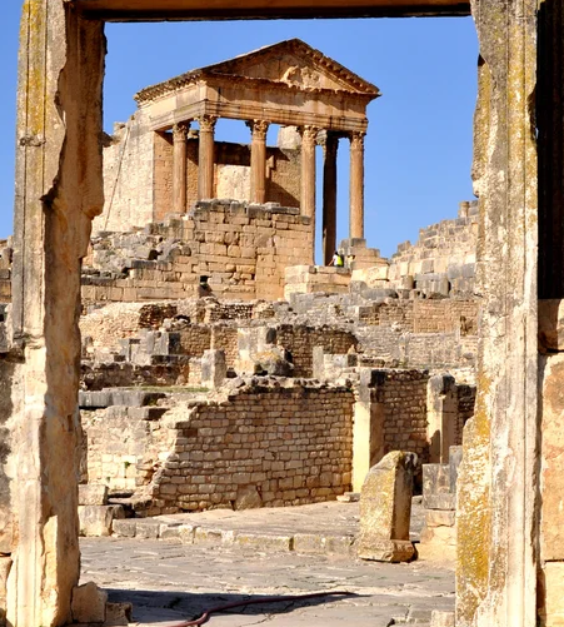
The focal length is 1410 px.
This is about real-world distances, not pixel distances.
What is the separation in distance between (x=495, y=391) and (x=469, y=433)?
0.30m

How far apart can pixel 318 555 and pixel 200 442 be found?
3689mm

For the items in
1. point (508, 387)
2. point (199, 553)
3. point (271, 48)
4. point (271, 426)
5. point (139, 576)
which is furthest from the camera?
point (271, 48)

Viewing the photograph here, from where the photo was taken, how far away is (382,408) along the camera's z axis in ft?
62.7

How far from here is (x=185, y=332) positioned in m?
25.3

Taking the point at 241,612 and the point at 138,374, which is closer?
the point at 241,612

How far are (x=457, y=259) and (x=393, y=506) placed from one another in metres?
20.2

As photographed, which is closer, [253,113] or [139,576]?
[139,576]

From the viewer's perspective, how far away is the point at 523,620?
7078 mm

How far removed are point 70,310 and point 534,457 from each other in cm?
264

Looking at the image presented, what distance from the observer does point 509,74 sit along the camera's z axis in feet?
23.7

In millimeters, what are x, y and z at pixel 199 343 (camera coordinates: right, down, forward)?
(-1490, 542, 25402)

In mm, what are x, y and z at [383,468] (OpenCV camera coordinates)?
(939, 1437, 13041)

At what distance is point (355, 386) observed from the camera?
62.7ft

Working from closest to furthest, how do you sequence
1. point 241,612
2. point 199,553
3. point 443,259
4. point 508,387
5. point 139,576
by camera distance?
point 508,387, point 241,612, point 139,576, point 199,553, point 443,259

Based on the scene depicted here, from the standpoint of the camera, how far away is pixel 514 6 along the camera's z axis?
7.22m

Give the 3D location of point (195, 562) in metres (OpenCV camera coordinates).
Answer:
(-0.75, 2.17, 12.32)

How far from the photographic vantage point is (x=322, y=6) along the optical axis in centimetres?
790

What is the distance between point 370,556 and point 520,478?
19.4 feet

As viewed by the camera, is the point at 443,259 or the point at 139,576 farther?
the point at 443,259

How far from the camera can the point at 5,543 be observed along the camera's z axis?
295 inches

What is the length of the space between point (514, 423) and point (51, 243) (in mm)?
2613

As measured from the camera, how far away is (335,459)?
18.5 meters
